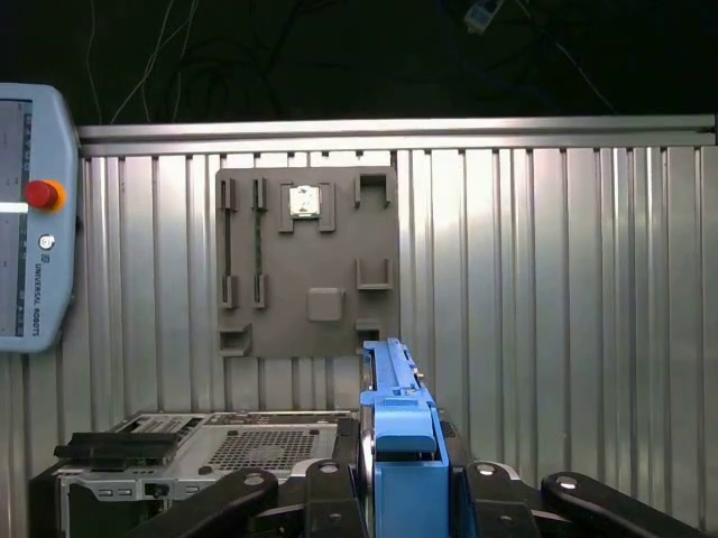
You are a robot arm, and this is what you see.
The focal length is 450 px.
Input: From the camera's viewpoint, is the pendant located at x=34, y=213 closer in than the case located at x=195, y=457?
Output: Nope
